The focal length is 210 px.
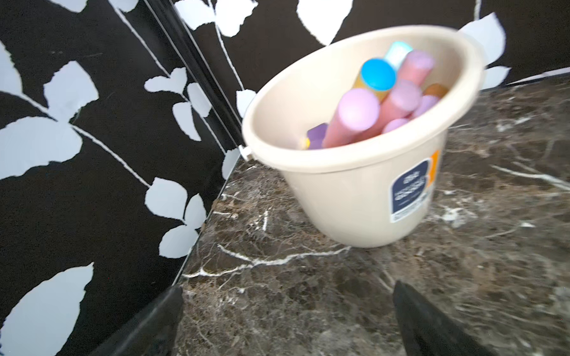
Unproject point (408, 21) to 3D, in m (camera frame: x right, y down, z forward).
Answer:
(0.214, -0.255, 0.366)

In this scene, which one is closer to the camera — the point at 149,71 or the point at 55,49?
the point at 55,49

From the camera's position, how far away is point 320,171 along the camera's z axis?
150 millimetres

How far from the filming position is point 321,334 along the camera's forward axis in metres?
0.238

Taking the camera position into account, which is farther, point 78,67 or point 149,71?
point 149,71

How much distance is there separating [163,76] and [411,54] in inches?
17.46

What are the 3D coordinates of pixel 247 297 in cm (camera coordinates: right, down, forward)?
(-5.2, 15.2, 29.6)

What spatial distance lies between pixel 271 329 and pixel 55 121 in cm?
37.5

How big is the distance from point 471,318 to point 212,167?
1.658 ft

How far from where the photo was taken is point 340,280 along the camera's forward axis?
0.267 m

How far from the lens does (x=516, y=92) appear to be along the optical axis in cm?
35.1

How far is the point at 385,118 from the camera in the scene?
0.554ft

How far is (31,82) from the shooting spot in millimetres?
262

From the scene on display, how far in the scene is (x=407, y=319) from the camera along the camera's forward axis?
8.8cm

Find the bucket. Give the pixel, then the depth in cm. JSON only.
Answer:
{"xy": [342, 199], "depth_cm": 18.9}

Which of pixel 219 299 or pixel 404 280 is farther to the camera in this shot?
pixel 219 299

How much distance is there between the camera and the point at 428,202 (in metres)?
0.234

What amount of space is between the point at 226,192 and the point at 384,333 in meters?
0.354
